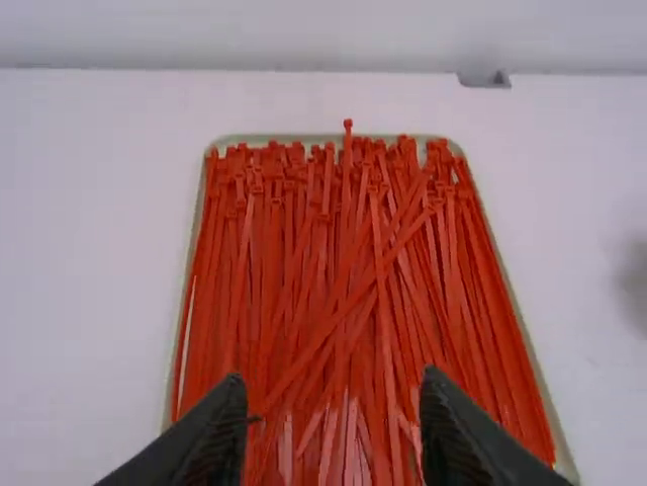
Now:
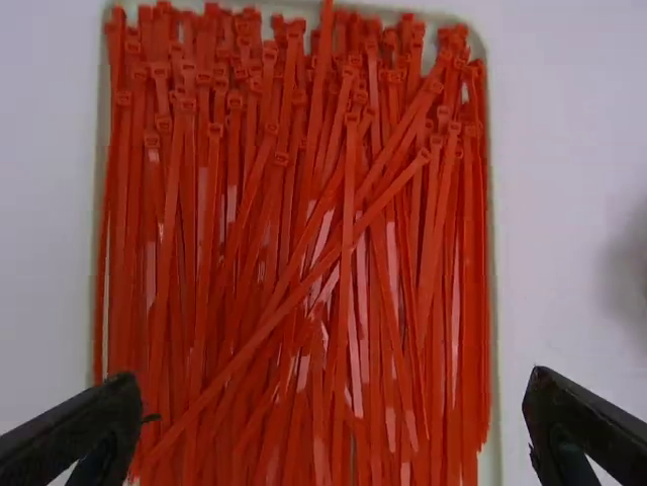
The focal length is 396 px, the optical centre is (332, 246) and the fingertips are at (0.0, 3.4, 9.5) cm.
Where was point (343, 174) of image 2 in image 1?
[370, 224]
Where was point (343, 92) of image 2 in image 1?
[364, 176]
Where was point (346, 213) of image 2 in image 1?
[376, 247]
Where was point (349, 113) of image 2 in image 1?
[370, 185]
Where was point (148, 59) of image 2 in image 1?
[230, 173]
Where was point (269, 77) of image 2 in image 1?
[311, 173]
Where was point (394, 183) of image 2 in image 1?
[411, 227]
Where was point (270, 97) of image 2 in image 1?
[313, 184]
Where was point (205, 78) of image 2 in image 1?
[269, 176]
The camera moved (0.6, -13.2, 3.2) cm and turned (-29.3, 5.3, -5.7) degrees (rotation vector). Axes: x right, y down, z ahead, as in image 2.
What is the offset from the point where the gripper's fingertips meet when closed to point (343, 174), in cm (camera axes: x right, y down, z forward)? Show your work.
Match in image 1: (370, 224)
Lens distortion: small
Corrected for the turn = (370, 224) rotated by (29.3, -5.3, 5.7) degrees = (350, -2)
Disparity in y = -2 - 174 = -176 px
Pixels from centre = -2 - 246 = -248 px
Depth = (focal length · move down - pixels from centre · move ahead) / disparity = (396 · (-13.2) - (-248) · 3.2) / (-176) = (-5227.2 - (-793.6)) / (-176) = -4433.6 / (-176) = 25.2 cm
Right of the camera = (x - centre x) · depth / focal length = (343 - 332) · 25.2 / 396 = 0.7 cm
Down from the camera = (y - centre y) · depth / focal length = (174 - 246) · 25.2 / 396 = -4.6 cm
From the fingertips = (right, down, depth) - fingertips = (0.7, -4.6, 25.2) - (0.0, 3.4, 9.5) = (0.7, -8.0, 15.7) cm
Between the fingers? no
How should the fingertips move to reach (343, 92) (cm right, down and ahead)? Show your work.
Match in image 1: (364, 176)
Lens distortion: small
Corrected for the turn = (364, 176) rotated by (29.3, -5.3, 5.7) degrees = (351, -74)
Disparity in y = -74 - 92 = -166 px
Pixels from centre = -74 - 246 = -320 px
Depth = (focal length · move down - pixels from centre · move ahead) / disparity = (396 · (-13.2) - (-320) · 3.2) / (-166) = (-5227.2 - (-1024)) / (-166) = -4203.2 / (-166) = 25.3 cm
Right of the camera = (x - centre x) · depth / focal length = (343 - 332) · 25.3 / 396 = 0.7 cm
Down from the camera = (y - centre y) · depth / focal length = (92 - 246) · 25.3 / 396 = -9.8 cm
From the fingertips = (right, down, depth) - fingertips = (0.7, -9.8, 25.3) - (0.0, 3.4, 9.5) = (0.7, -13.2, 15.8) cm
Between the fingers? no
